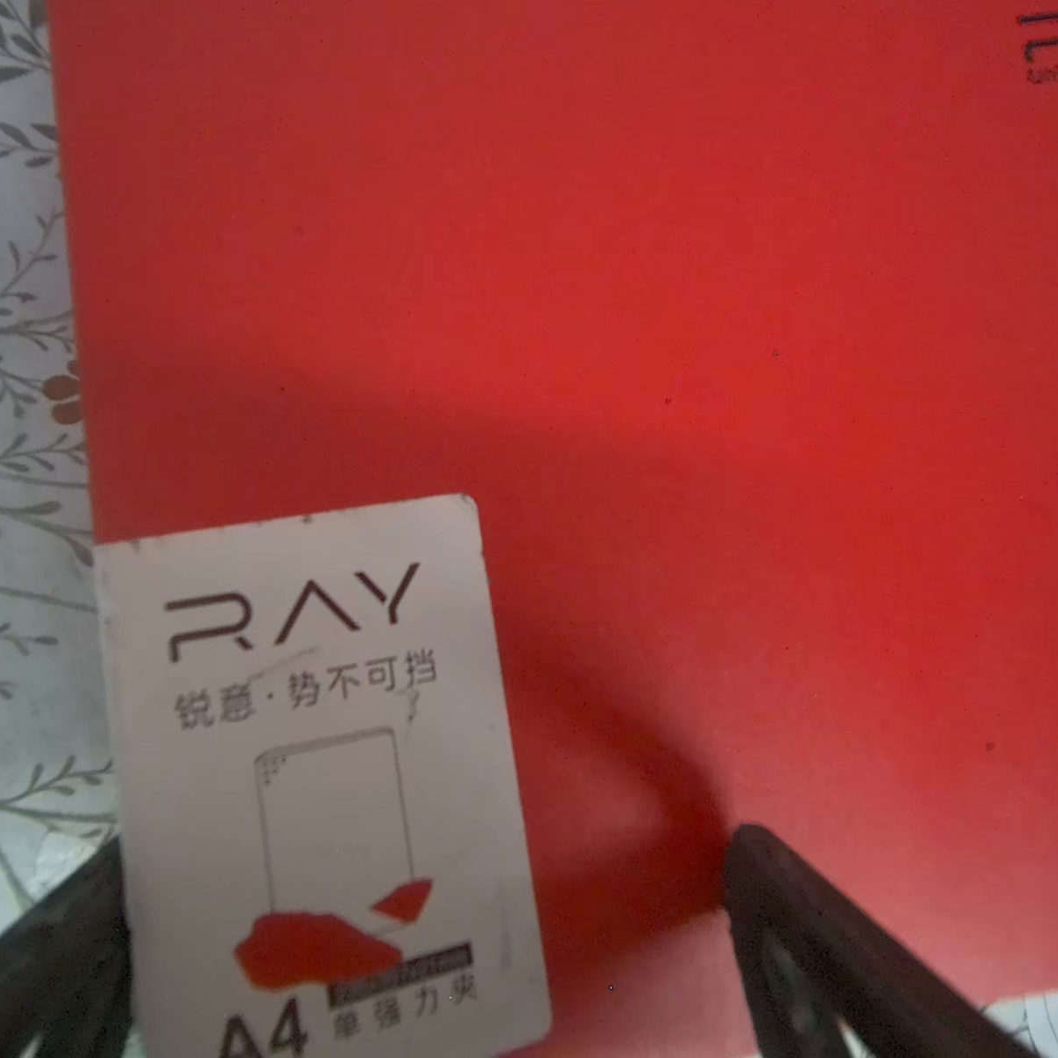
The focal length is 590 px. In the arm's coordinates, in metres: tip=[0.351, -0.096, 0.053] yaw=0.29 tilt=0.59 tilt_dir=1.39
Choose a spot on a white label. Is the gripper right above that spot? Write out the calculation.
White label: pixel (313, 733)
Where the gripper would land: (444, 867)
Gap right in the picture ≈ -0.021 m
Gap up in the picture ≈ 0.022 m
Picture right, in the arm's axes = (cos(yaw), sin(yaw)) = (cos(0.29), sin(0.29)) = (0.958, 0.286)
Picture up, in the arm's axes = (-sin(yaw), cos(yaw)) = (-0.286, 0.958)
Move = gap right × picture right + gap up × picture up = -0.021 × (0.958, 0.286) + 0.022 × (-0.286, 0.958) = (-0.026, 0.015) m
Target = tip + move = (0.351, -0.096) + (-0.026, 0.015) = (0.325, -0.081) m
Length of the move = √((-0.026)² + 0.015²) = 0.030 m
Lined up (within 0.02 m)? 0.030 ≥ 0.02, so no
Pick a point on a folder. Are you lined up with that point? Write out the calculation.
Folder: pixel (753, 368)
Where the gripper would land: (444, 867)
Gap right in the picture ≈ 0.050 m
Gap up in the picture ≈ 0.075 m
Picture right, in the arm's axes = (cos(yaw), sin(yaw)) = (cos(0.29), sin(0.29)) = (0.958, 0.286)
Picture up, in the arm's axes = (-sin(yaw), cos(yaw)) = (-0.286, 0.958)
Move = gap right × picture right + gap up × picture up = 0.050 × (0.958, 0.286) + 0.075 × (-0.286, 0.958) = (0.026, 0.086) m
Target = tip + move = (0.351, -0.096) + (0.026, 0.086) = (0.377, -0.010) m
Length of the move = √(0.026² + 0.086²) = 0.090 m
Lined up (within 0.02 m)? 0.090 ≥ 0.02, so no
